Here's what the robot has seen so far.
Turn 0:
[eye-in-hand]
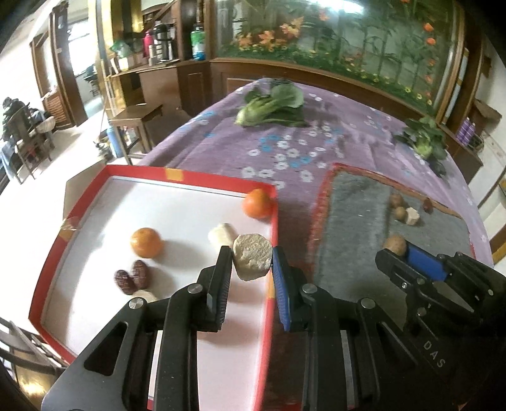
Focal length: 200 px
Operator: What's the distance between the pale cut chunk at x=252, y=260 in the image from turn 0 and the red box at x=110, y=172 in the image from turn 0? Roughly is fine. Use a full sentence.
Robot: A string stretched from the pale cut chunk at x=252, y=260 in the image from turn 0 to the red box at x=110, y=172 in the image from turn 0 would measure 272 mm.
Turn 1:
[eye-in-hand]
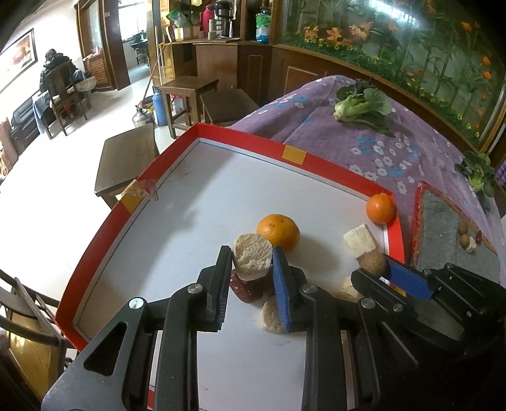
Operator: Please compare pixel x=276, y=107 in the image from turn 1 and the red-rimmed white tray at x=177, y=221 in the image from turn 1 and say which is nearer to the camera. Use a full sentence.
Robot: Of pixel x=276, y=107 in the image from turn 1 and the red-rimmed white tray at x=177, y=221 in the image from turn 1, the shallower in depth is the red-rimmed white tray at x=177, y=221 in the image from turn 1.
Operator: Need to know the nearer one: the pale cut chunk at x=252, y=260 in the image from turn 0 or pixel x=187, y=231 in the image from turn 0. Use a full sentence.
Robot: Of the pale cut chunk at x=252, y=260 in the image from turn 0 and pixel x=187, y=231 in the image from turn 0, the lower depth value goes to the pale cut chunk at x=252, y=260 in the image from turn 0.
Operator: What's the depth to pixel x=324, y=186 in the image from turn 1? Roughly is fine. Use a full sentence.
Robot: The camera is separated from pixel x=324, y=186 in the image from turn 1 by 208 mm.
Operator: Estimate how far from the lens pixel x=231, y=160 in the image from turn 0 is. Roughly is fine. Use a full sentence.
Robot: The camera is separated from pixel x=231, y=160 in the image from turn 0 by 314 mm.
